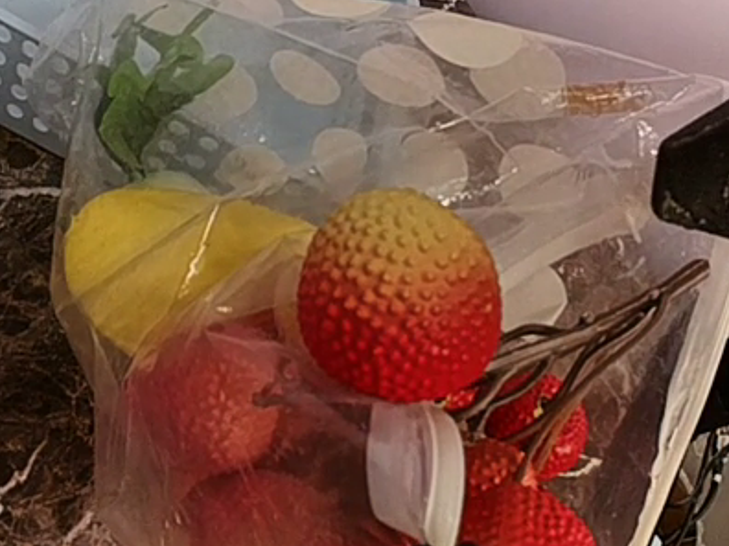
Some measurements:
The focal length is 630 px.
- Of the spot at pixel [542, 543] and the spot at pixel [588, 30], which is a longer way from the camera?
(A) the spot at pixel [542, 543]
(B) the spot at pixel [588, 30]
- B
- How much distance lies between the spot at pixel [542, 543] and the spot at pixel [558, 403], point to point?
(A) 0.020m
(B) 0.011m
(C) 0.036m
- C
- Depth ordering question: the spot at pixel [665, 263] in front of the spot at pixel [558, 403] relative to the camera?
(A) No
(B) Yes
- A
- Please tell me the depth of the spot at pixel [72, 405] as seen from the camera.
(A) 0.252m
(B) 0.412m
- A
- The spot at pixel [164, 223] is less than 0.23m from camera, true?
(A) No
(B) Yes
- B
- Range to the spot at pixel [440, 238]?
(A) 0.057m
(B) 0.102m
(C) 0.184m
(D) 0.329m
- B
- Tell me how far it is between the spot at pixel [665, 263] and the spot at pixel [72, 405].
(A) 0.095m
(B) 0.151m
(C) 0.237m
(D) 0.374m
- C
